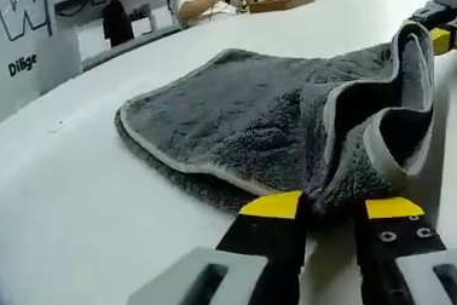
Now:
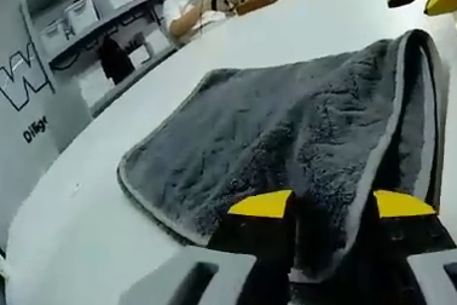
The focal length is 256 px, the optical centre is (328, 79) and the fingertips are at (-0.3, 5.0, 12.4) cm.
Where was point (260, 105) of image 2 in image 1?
[280, 84]
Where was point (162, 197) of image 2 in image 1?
[169, 142]
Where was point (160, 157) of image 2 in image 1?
[167, 110]
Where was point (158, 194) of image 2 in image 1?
[165, 138]
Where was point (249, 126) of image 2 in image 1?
[268, 98]
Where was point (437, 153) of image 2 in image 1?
[429, 157]
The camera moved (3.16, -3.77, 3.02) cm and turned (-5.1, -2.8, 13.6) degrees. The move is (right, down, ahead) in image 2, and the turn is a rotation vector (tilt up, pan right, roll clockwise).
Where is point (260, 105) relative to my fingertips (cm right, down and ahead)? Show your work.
In image 1: (280, 84)
Lens distortion: small
With the camera's turn undone = (280, 84) rotated by (5.1, 2.8, -13.6) degrees = (293, 71)
Disparity in y = 71 − 105 = -34 px
Pixels from centre = 71 − 79 = -8 px
Depth = (focal length × move down − pixels from centre × move ahead) ÷ disparity = (256 × (-3.77) − (-8) × 3.02) ÷ (-34) = (-965.12 − (-24.16)) ÷ (-34) = -940.96 ÷ (-34) = 27.7 cm
Right of the camera ≈ -7.5 cm
Down from the camera ≈ 2.9 cm
From the fingertips = (right, down, depth) − fingertips = (-7.5, 2.9, 27.7) − (-0.3, 5.0, 12.4) = (-7.2, -2.1, 15.3) cm
Would closing now pinch that exact spot? no
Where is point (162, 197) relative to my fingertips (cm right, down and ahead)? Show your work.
In image 1: (169, 142)
Lens distortion: too large to triangulate
Depth by eye ≈ 18.6 cm
Right of the camera ≈ -15.7 cm
Down from the camera ≈ 11.2 cm
From the fingertips = (right, down, depth) − fingertips = (-15.7, 11.2, 18.6) − (-0.3, 5.0, 12.4) = (-15.4, 6.2, 6.2) cm
Would closing now pinch that exact spot? no
